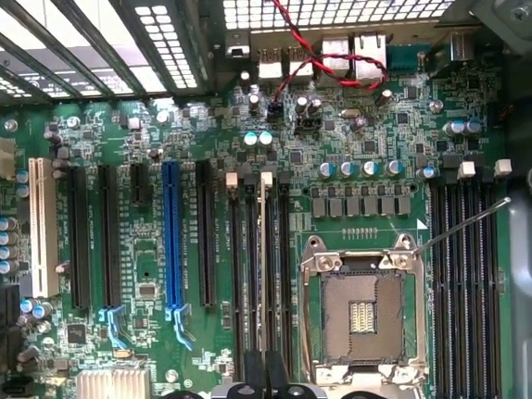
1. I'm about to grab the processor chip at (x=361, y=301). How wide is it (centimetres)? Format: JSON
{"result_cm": 4.9}
